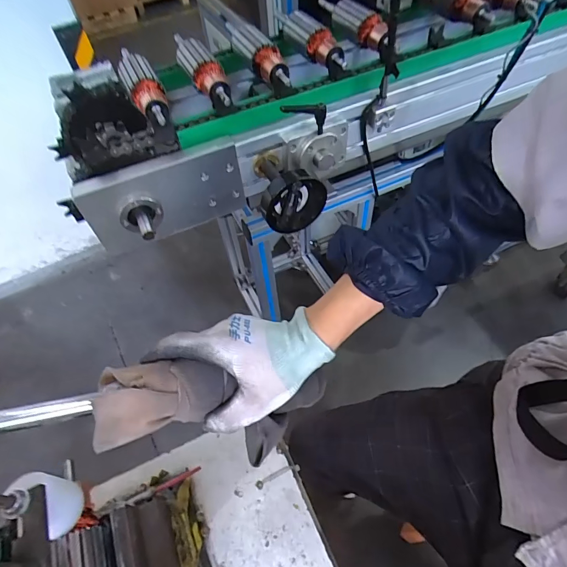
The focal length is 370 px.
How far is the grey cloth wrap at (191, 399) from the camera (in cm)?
32.3
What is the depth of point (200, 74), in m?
0.522
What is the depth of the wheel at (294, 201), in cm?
52.2
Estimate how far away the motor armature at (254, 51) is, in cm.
56.5
